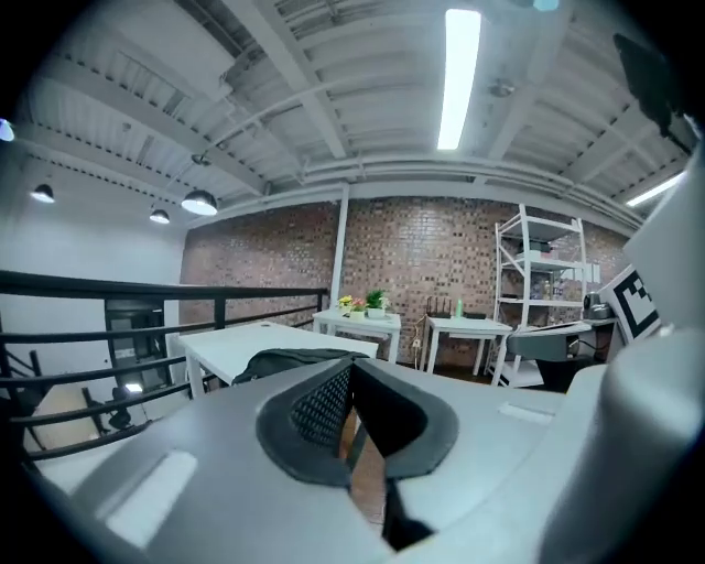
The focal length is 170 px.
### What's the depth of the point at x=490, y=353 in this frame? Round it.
about 167 centimeters

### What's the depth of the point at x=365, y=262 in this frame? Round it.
about 227 centimeters

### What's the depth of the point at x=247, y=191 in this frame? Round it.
about 314 centimeters

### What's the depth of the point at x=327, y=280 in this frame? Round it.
about 241 centimeters

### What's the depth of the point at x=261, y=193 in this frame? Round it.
about 280 centimeters

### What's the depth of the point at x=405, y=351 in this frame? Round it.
about 202 centimeters

